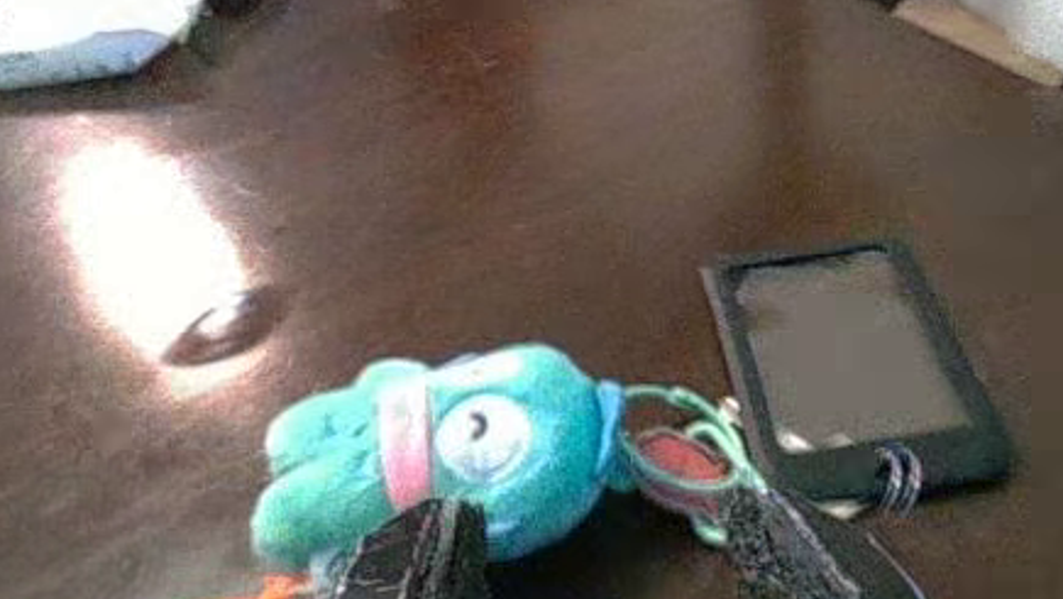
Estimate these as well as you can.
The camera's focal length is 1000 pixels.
**Question:** Drawing a vertical line through the black tablet, how many of the fluffy turquoise plush keychain and the black tablet lie strictly to its right in the picture: one or none?
**Answer:** none

**Question:** For someone behind the camera facing the same way, is the black tablet on their right-hand side?
**Answer:** yes

